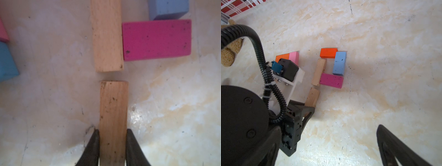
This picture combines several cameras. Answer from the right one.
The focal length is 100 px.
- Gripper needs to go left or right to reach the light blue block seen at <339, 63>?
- right
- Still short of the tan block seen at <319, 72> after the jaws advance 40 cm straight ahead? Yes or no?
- no
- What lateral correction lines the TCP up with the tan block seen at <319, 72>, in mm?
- 23 mm to the left
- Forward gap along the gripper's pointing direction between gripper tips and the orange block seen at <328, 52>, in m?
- 0.225 m
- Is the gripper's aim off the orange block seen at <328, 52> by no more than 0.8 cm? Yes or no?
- no
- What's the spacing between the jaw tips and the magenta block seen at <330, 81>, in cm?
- 17.0 cm
